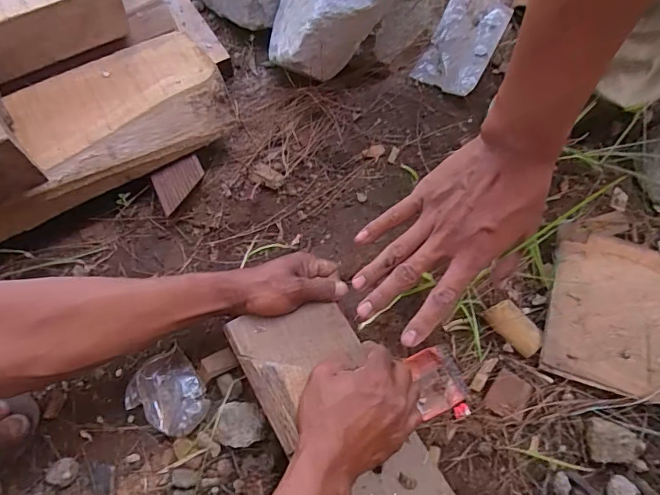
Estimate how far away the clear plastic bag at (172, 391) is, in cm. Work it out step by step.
Edge pixels: (140, 366), (199, 425)
True size ≈ 9.5 cm
Size in pixels = √((199 - 140)² + (425 - 366)²) = 83 px
Focal length ≈ 460 px
Distance from the camera = focal length × true size / size in pixels = 460 × 9.5 / 83 = 52.7 cm
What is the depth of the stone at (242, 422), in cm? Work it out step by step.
Edge pixels: (213, 426), (265, 426)
True size ≈ 5.8 cm
Size in pixels = 265 - 213 = 52 px
Distance from the camera = focal length × true size / size in pixels = 460 × 5.8 / 52 = 51.3 cm
